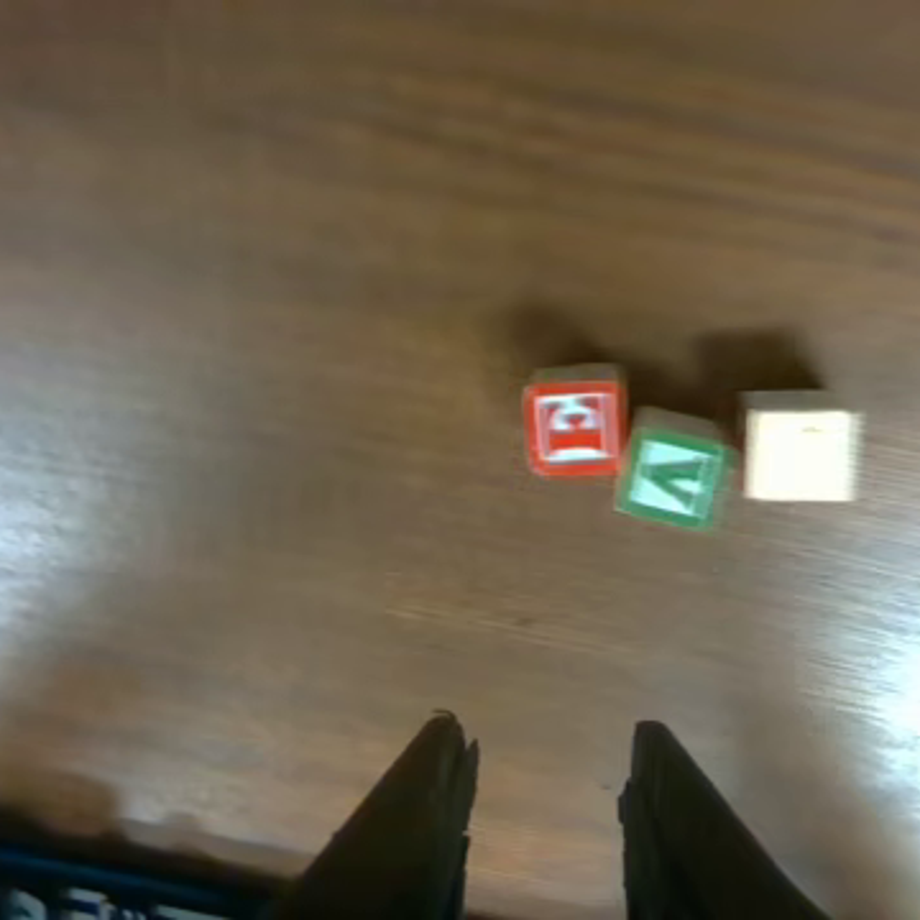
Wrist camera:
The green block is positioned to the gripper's right.
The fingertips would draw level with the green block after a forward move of 166 mm.
